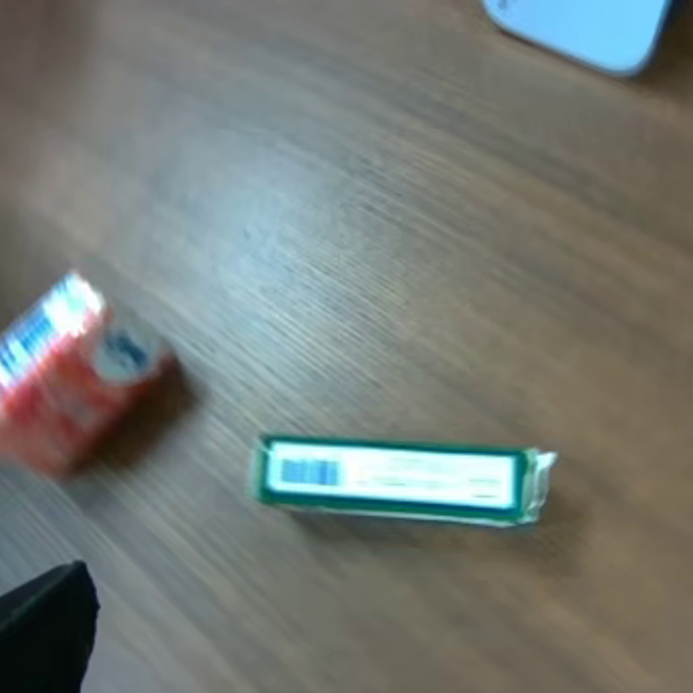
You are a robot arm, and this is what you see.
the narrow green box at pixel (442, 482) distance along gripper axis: 0.105 metres
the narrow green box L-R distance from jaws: right by 0.013 metres
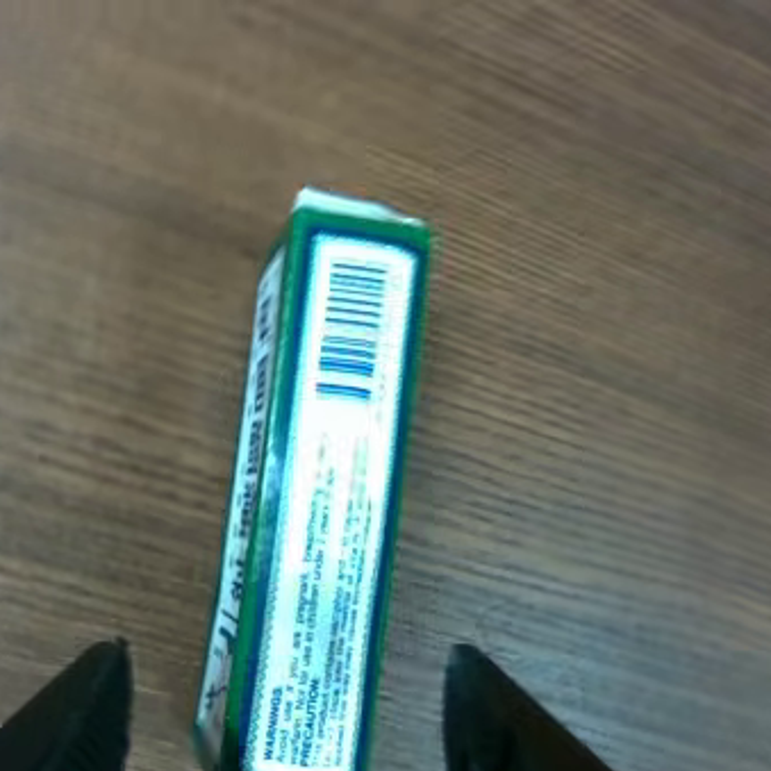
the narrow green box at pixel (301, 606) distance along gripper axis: 0.009 metres
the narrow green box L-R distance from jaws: right by 0.002 metres
